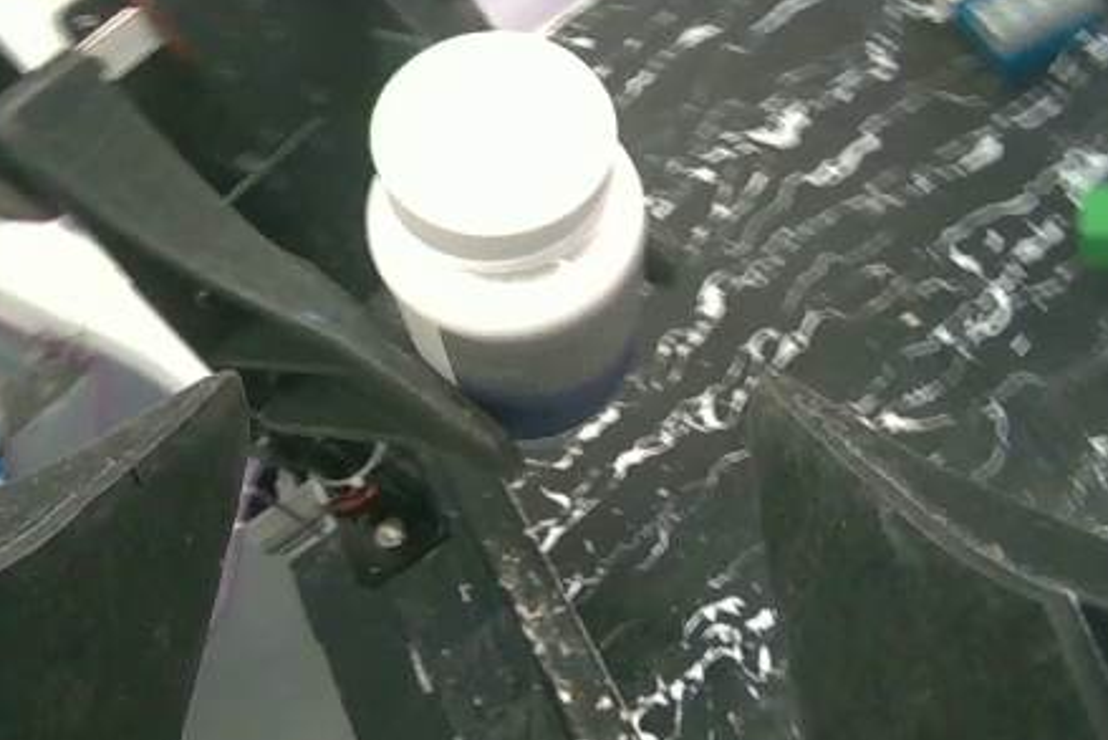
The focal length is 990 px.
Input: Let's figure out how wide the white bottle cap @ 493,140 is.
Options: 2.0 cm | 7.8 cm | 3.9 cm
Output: 3.9 cm
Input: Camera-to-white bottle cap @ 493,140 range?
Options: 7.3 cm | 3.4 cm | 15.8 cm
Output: 15.8 cm
